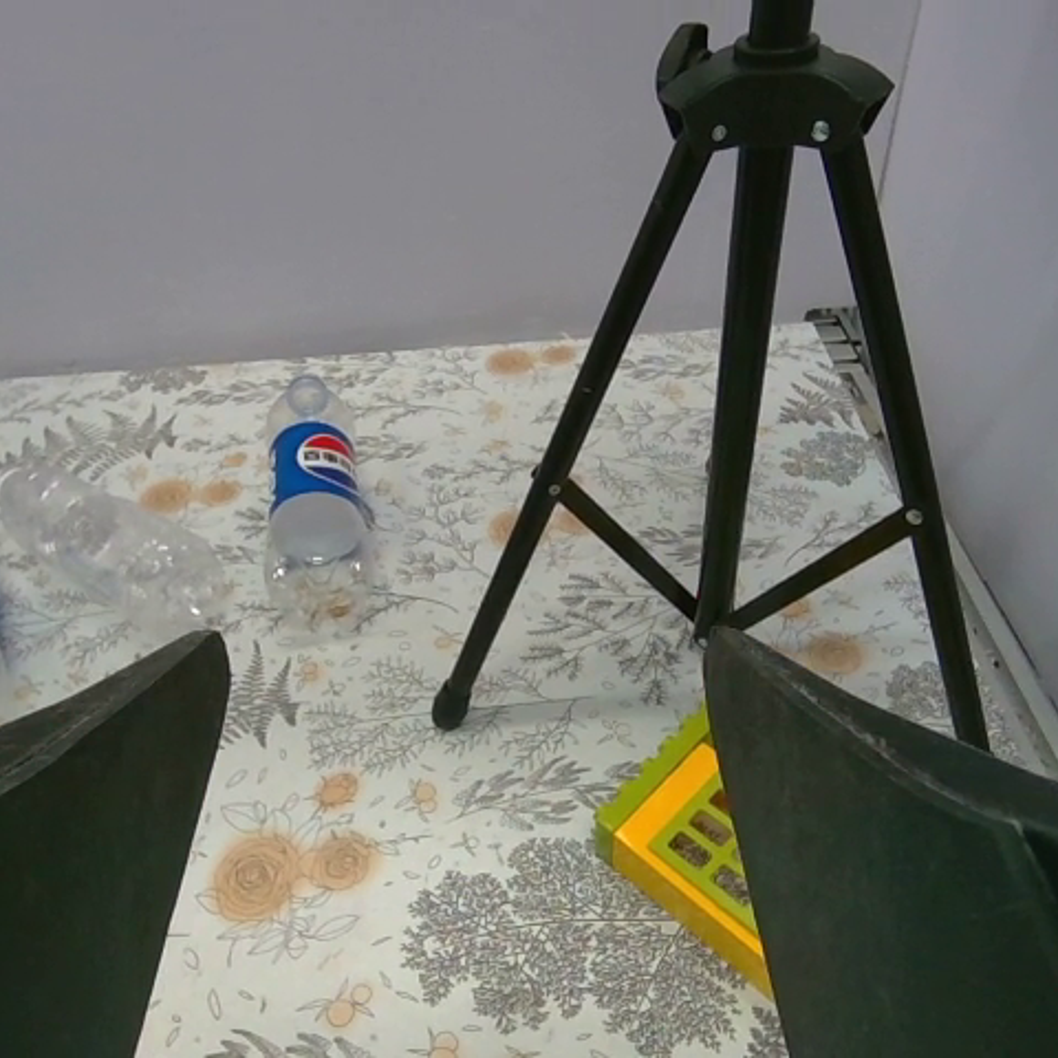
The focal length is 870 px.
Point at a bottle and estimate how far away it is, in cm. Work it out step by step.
Position in the image: (318, 541)
Edge pixels: (272, 501), (362, 501)
Size in pixels = 362 - 272 = 90 px
Physical size ~ 5.4 cm
Distance = focal length * physical size / size in pixels = 870 * 5.4 / 90 = 52.2 cm
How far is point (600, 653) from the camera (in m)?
0.49
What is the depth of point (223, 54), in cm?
61.1
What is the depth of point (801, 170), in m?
0.66
